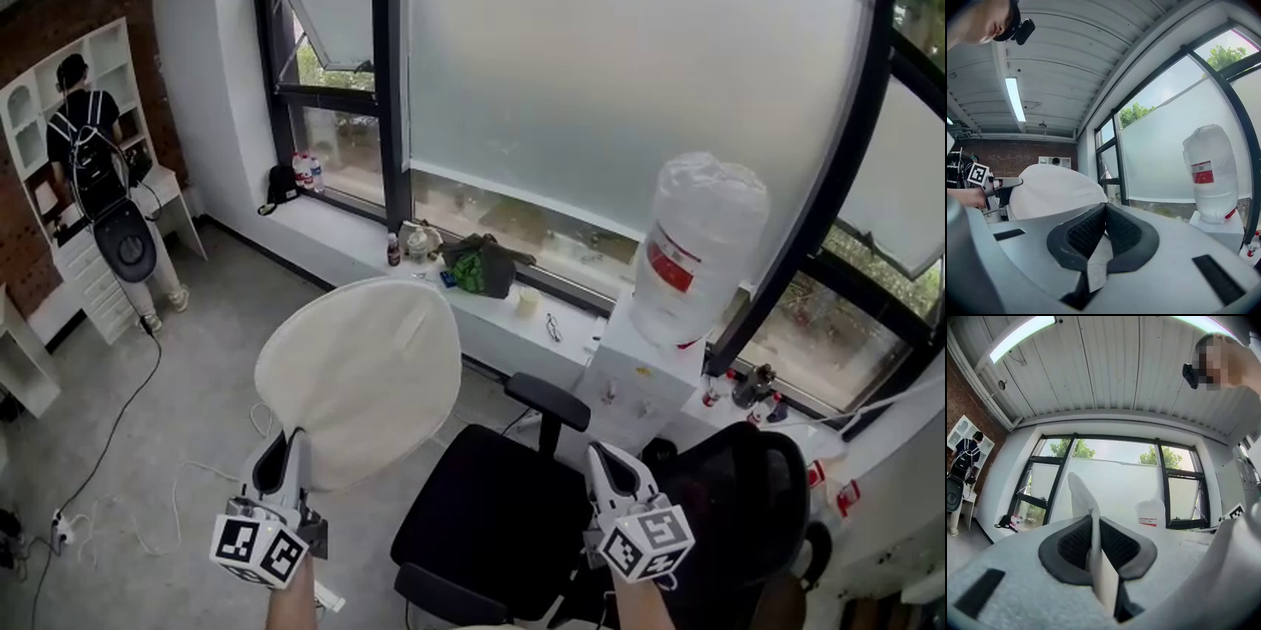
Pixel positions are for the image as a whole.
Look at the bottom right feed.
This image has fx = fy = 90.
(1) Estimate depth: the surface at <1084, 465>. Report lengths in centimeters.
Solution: Approx. 162.4 centimeters.
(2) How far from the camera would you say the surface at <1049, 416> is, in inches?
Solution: Approx. 65.2 inches.
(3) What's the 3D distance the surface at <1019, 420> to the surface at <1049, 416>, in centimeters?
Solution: Approx. 110.9 centimeters.
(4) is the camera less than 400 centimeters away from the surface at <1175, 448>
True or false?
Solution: True.
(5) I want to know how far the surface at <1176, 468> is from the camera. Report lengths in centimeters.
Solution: Approx. 154.0 centimeters.
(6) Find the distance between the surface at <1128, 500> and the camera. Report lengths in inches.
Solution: Approx. 52.9 inches.
